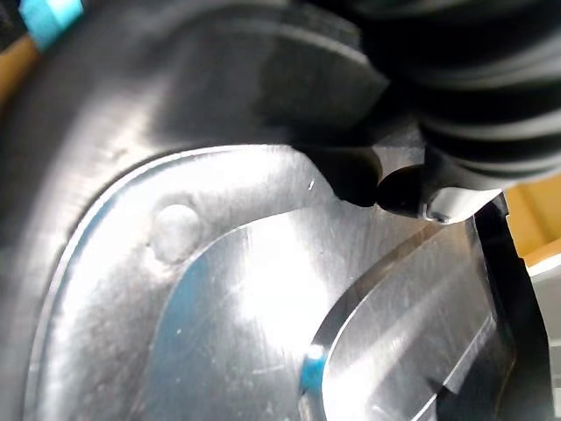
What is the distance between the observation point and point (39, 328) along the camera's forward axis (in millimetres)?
47

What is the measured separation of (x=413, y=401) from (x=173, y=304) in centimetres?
10.3

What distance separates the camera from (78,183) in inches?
2.02

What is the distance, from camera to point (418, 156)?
111 mm

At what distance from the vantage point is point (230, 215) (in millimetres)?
70

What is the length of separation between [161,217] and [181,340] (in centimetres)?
2.9

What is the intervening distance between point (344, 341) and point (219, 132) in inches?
2.98

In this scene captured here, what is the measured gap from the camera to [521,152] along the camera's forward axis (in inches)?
2.01

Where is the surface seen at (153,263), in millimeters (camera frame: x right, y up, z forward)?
(-30, -10, 59)

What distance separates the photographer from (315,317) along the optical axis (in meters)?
0.083

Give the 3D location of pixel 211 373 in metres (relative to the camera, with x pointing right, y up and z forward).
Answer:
(-0.019, -0.038, 0.066)

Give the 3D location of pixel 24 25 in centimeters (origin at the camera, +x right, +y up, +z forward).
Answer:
(-3.9, 2.8, 3.8)

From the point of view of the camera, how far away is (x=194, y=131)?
6.3cm

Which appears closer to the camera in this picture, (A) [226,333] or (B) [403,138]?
(A) [226,333]

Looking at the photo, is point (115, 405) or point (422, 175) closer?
point (115, 405)

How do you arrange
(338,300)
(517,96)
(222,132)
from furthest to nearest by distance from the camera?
(338,300), (222,132), (517,96)

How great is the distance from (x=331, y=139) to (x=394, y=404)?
3.94 inches

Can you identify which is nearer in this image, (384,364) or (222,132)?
(222,132)

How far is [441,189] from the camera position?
0.239 ft

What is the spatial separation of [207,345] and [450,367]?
0.116m

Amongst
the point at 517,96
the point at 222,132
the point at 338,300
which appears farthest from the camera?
the point at 338,300

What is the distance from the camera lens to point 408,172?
0.090 metres

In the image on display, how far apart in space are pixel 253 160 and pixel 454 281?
0.120 meters
